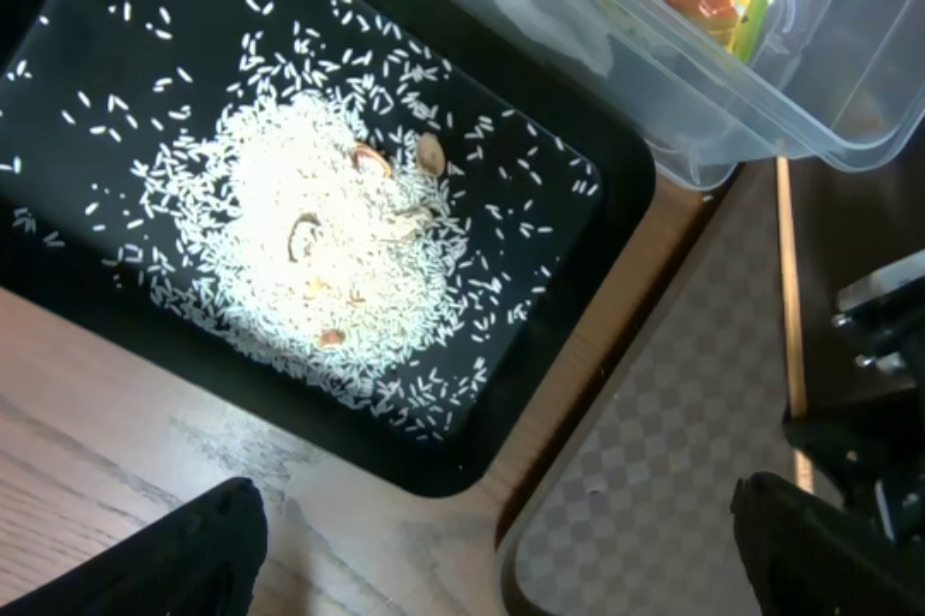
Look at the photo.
The gap from the gripper tips to the black tray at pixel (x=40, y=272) is around 24.3 cm.
